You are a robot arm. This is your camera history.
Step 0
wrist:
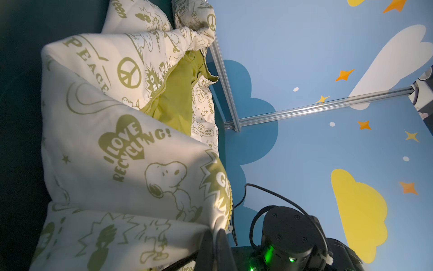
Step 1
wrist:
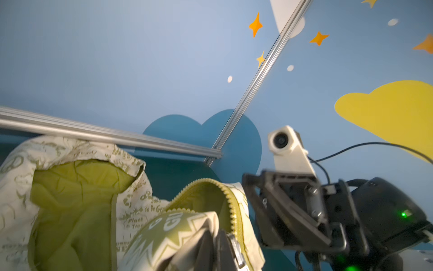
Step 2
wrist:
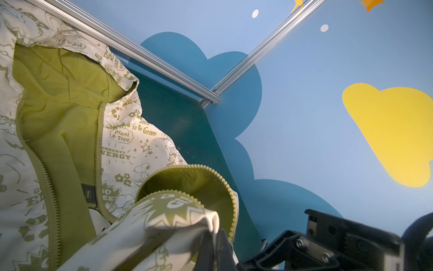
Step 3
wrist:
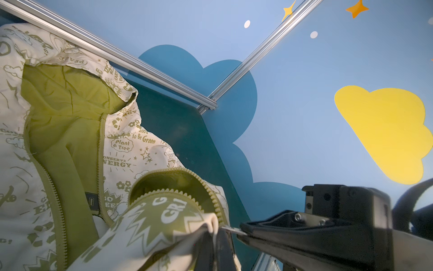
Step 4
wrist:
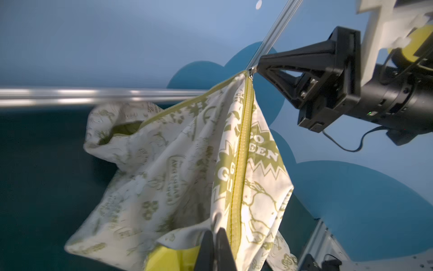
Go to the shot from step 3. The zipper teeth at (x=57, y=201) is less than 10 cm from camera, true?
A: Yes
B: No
B
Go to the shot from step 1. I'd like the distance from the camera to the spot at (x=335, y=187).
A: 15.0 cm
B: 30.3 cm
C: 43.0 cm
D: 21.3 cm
A
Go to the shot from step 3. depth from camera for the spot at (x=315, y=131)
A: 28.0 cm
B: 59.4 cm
B
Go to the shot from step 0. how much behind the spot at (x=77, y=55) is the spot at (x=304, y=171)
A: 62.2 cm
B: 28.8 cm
A
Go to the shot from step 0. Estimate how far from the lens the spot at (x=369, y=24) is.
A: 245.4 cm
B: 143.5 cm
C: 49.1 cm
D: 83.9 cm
C
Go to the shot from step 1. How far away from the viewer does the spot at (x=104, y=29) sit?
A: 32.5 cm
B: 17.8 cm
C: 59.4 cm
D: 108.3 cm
A
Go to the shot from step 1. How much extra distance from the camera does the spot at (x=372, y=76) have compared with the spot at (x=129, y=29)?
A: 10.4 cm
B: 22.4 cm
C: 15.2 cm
C
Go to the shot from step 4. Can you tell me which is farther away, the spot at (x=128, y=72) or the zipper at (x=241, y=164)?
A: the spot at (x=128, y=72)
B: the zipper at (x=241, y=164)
A
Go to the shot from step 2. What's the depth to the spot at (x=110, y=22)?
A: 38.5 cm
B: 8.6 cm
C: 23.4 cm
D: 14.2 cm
A
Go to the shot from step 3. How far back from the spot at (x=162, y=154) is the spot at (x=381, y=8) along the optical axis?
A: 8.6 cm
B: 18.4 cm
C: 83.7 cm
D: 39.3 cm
A
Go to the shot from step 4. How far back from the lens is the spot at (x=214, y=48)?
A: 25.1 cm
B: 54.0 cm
B
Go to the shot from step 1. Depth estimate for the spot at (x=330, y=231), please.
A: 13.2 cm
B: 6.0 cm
A
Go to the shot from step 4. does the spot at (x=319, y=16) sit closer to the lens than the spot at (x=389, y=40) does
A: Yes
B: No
B
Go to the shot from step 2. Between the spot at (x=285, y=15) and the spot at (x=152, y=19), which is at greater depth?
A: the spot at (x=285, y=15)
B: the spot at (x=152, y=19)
A
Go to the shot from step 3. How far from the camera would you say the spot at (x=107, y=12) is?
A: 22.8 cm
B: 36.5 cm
B
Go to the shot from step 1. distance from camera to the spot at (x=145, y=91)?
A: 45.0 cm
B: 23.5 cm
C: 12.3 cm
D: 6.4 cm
A
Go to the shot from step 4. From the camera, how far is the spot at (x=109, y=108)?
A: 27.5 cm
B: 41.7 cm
B
